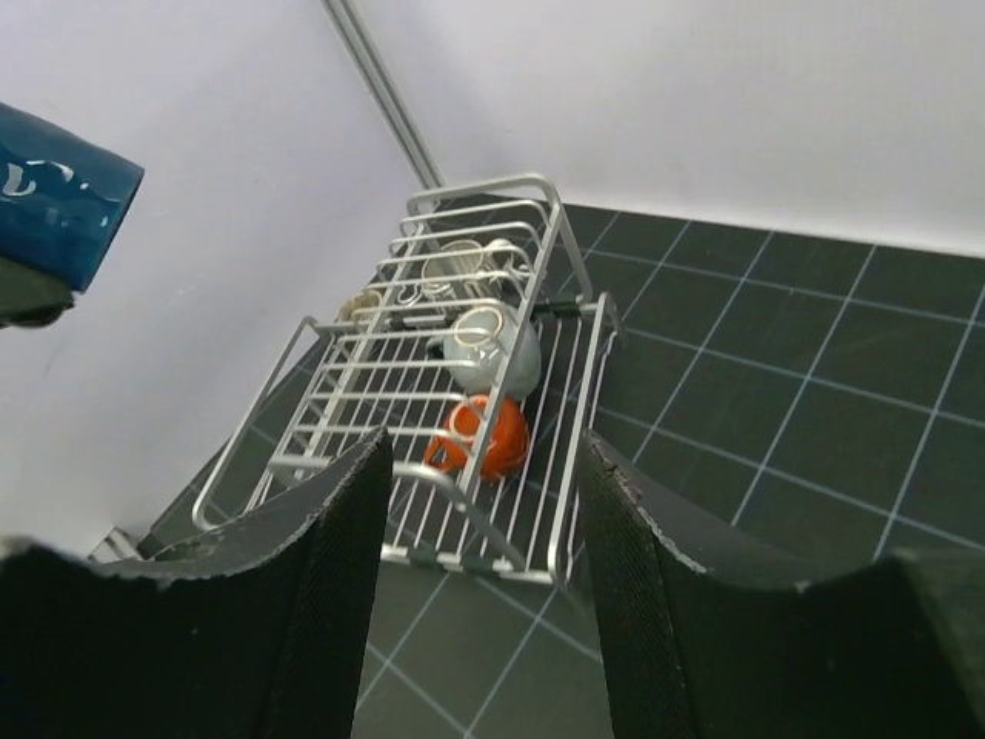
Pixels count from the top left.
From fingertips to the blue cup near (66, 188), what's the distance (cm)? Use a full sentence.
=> Measured at the fingertips, my distance to the blue cup near (66, 188) is 32.0 cm.
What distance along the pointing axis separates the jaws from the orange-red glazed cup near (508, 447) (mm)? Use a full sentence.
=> For the fingertips to be even with the orange-red glazed cup near (508, 447), the arm must advance 225 mm.
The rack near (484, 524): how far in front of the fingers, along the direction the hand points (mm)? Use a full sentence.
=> Projected onto the approach axis, the distance from the fingertips to the rack near (484, 524) comes to 95 mm.
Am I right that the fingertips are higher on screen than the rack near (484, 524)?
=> Yes.
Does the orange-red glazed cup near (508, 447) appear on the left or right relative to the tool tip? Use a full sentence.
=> Horizontally, the orange-red glazed cup near (508, 447) is offset from the gripper to the right.
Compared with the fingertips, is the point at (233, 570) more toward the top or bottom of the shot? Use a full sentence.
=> The point at (233, 570) is closer to the bottom edge than the fingertips.
